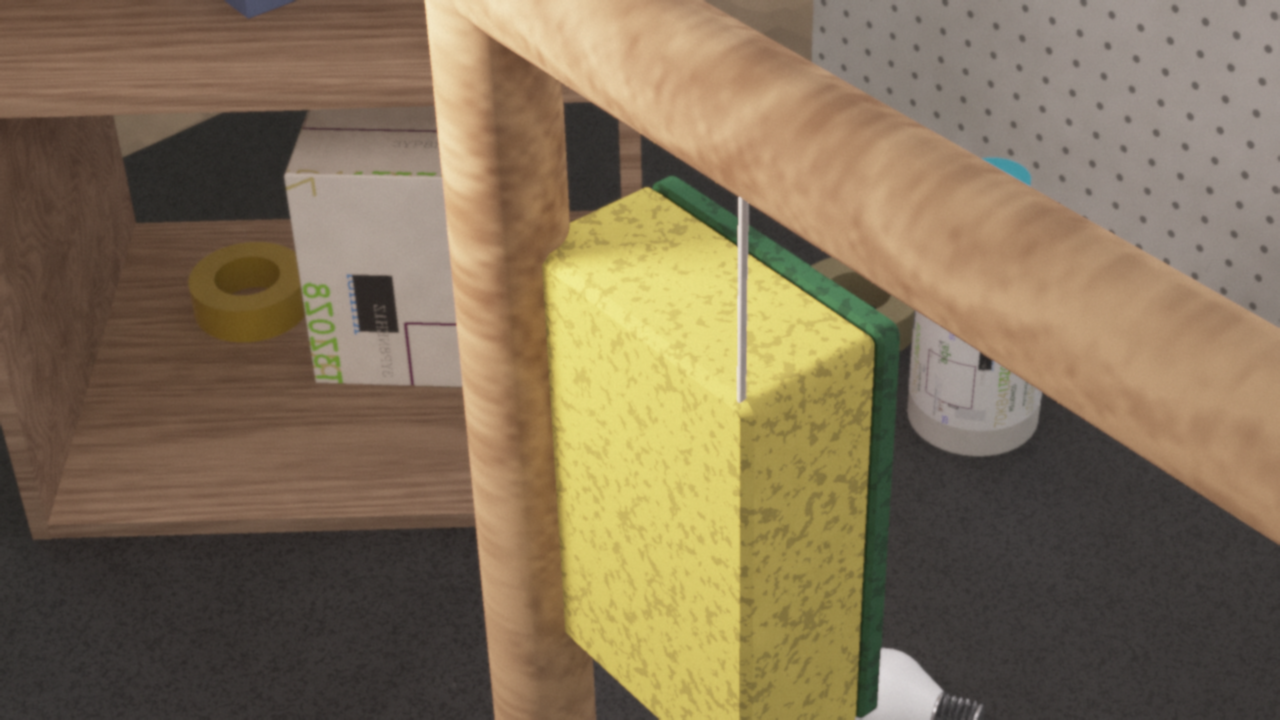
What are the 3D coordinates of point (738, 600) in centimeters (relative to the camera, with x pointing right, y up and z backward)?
(2.0, -4.9, -43.2)

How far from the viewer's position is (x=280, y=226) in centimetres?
110.8

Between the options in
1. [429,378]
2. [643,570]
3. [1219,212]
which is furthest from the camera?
[1219,212]

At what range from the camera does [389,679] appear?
0.871m

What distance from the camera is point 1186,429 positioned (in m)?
0.291

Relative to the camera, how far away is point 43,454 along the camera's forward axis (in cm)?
93.2

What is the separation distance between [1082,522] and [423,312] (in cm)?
30.9

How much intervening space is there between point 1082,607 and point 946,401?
115 mm

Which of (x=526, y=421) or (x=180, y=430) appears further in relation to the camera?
(x=180, y=430)

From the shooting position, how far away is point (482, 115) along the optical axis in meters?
0.415

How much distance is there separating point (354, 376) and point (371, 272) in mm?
63

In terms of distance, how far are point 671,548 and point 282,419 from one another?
0.568 meters

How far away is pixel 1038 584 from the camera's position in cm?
90.4

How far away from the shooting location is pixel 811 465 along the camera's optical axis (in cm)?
42.1

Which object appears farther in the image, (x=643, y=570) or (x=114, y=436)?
(x=114, y=436)

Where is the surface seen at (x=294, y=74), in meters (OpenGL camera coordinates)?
(-0.131, 0.108, -0.809)

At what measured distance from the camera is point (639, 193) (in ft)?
1.498
